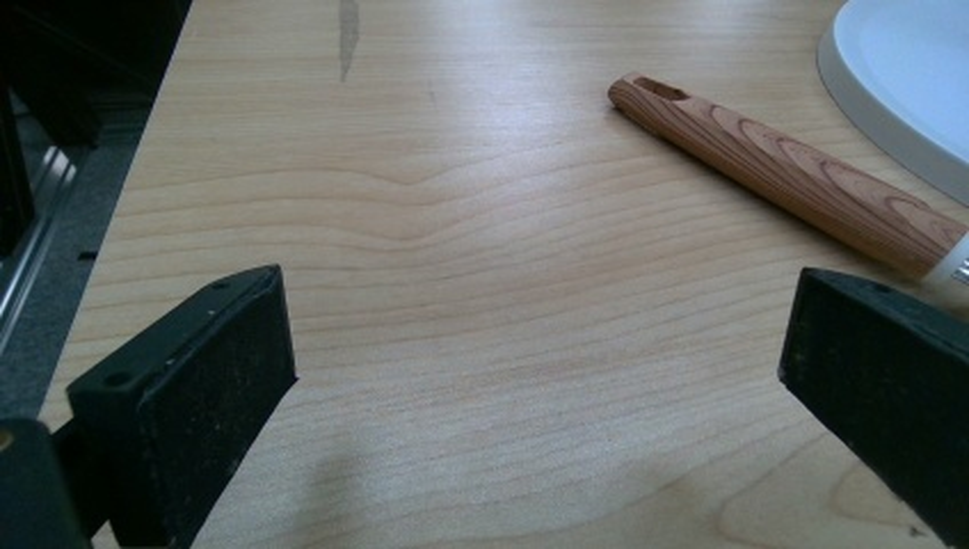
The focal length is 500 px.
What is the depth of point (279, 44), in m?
0.22
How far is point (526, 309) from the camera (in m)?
0.14
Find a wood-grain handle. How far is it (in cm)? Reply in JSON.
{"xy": [874, 216], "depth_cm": 14.1}
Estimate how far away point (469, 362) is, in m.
0.12
